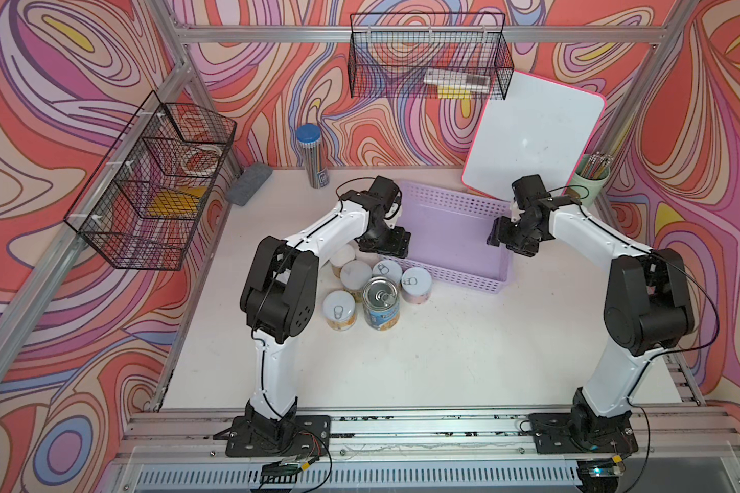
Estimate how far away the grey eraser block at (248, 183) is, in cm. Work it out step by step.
Opposite edges: (230, 201), (266, 165)
True span: about 15.8 cm
Span in pixels = sqrt((266 - 230)^2 + (201 - 165)^2) = 51 px
Focal length: about 370 px
Distance from the camera = focal length * true span / span in pixels = 370 * 15.8 / 51 = 114.6 cm
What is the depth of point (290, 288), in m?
0.526
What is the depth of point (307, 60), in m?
0.983
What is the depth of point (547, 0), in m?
0.883
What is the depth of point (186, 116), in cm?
95.4
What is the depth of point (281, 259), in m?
0.569
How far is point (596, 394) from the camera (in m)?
0.637
